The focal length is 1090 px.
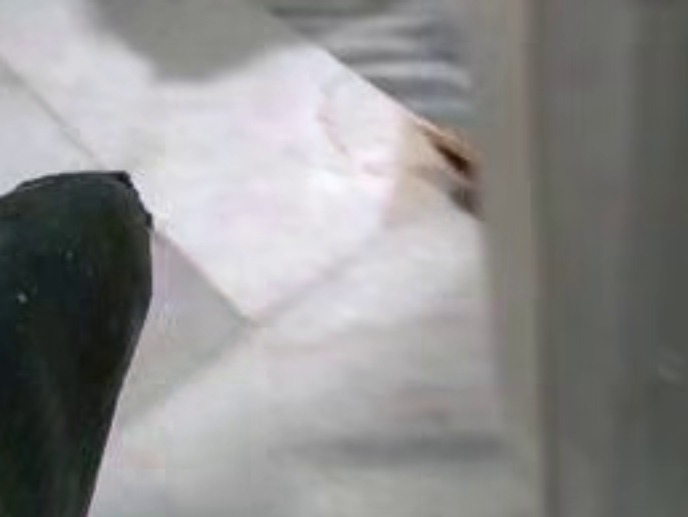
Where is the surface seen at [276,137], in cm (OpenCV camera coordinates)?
(-7.1, -13.0, 115.3)

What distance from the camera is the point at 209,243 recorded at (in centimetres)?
106.6

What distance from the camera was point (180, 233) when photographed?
1085mm

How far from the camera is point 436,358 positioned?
3.069ft

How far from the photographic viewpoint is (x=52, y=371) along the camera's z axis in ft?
0.258

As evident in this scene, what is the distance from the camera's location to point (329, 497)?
87.8 centimetres

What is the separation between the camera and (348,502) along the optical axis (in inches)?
34.34

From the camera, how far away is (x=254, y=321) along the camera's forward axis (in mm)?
994

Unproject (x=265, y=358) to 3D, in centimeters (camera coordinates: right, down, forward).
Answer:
(-6.8, 8.5, 96.6)

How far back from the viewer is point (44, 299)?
7.7 centimetres

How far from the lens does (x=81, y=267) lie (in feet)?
0.276
